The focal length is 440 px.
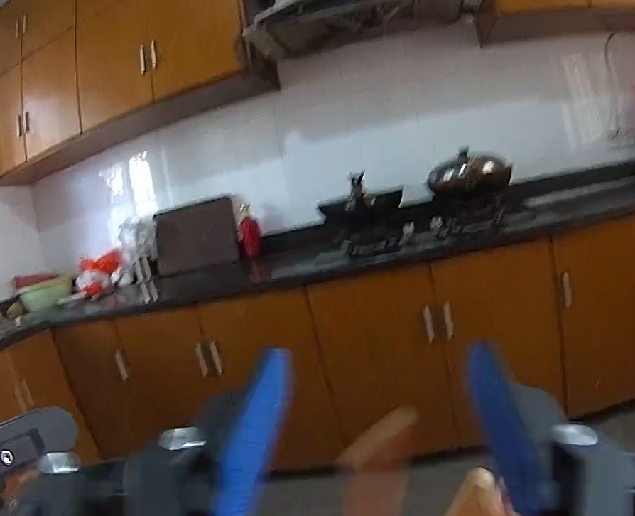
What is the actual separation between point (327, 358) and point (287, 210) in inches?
29.57

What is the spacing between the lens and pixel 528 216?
131.0cm

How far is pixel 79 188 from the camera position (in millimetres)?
2108

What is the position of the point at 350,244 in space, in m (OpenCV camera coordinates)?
(0.111, -0.044, 1.474)

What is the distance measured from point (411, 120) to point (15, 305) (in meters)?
2.114

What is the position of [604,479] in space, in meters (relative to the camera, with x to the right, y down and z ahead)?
(0.047, 0.039, 0.056)

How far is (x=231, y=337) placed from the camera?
4.580 feet

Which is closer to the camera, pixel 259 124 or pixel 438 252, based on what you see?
pixel 438 252

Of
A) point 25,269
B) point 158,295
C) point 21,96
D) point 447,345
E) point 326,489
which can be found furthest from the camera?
point 25,269

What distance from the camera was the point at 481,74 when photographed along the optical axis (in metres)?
1.621

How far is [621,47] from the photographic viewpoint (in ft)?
4.769

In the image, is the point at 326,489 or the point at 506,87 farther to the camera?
the point at 506,87

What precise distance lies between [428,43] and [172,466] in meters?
1.894

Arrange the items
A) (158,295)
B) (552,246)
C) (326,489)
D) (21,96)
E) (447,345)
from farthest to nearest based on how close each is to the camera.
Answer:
1. (21,96)
2. (158,295)
3. (326,489)
4. (447,345)
5. (552,246)

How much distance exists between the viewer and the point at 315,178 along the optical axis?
1.827 metres

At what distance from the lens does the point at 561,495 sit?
60mm

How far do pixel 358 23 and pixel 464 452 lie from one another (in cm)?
161.0

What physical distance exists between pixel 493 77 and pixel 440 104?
0.260 meters

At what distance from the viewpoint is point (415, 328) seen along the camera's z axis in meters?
1.277

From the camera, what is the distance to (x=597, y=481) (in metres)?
0.057

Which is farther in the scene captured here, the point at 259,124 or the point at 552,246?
the point at 259,124

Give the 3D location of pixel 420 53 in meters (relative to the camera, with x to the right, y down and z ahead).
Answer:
(0.413, -0.855, 1.660)

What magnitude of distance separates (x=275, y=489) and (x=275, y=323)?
0.630 m
